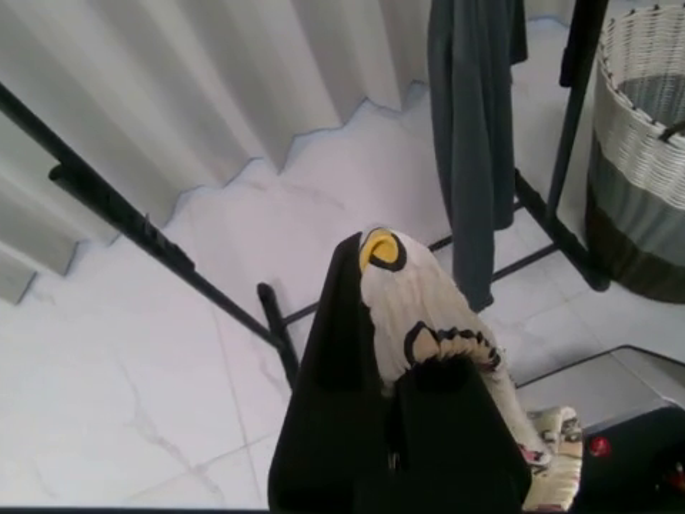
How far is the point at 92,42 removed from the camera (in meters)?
1.032

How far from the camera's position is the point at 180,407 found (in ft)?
3.837

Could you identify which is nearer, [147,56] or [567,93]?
[147,56]

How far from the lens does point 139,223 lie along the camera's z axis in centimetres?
65.6

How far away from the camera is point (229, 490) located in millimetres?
1043

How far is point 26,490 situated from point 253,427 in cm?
64.1

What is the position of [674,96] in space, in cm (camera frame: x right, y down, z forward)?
(65.7, -31.8, 92.8)

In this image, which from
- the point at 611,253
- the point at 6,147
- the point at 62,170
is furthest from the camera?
the point at 6,147

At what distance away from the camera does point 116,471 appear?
1129 millimetres

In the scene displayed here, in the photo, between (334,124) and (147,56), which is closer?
(147,56)

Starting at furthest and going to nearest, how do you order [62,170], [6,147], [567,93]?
1. [567,93]
2. [6,147]
3. [62,170]

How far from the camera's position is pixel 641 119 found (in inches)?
26.86

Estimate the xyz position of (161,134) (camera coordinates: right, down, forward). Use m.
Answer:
(-0.512, -0.346, 1.301)

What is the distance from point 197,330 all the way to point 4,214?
2.118 ft

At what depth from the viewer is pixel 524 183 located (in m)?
1.205

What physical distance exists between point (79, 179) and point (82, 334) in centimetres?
97.8

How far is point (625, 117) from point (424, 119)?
0.748m

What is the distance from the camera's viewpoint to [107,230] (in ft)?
4.769

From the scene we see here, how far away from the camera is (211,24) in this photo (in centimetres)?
108.3

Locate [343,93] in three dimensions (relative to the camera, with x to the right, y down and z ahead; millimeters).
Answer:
(3, -494, 1408)

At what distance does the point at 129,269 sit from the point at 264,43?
2.580 feet

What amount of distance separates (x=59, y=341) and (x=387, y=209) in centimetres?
105.4

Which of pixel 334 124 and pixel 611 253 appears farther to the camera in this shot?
pixel 334 124
